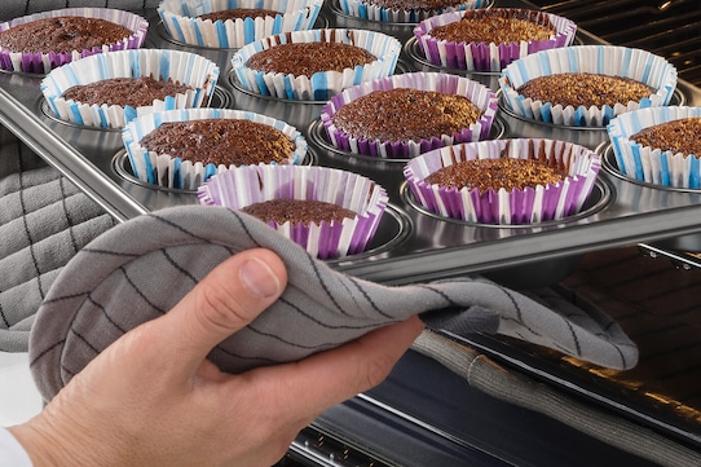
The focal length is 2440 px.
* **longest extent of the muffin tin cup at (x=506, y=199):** 7 cm
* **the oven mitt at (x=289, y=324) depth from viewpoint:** 87 cm
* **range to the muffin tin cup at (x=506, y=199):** 94 cm
